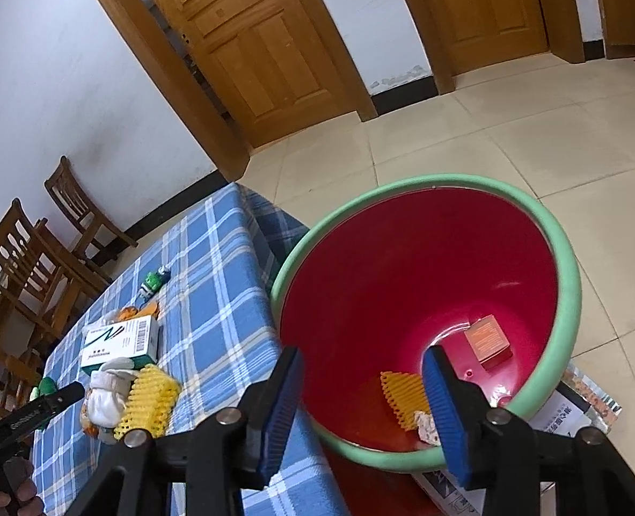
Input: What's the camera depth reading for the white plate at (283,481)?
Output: I can't answer that: there isn't a white plate in the photo.
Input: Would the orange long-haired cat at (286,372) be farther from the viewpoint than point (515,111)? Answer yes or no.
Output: I can't answer that: there isn't an orange long-haired cat in the photo.
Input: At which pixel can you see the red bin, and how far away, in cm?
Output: (570,283), 14.5cm
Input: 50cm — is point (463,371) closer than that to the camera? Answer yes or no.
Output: Yes
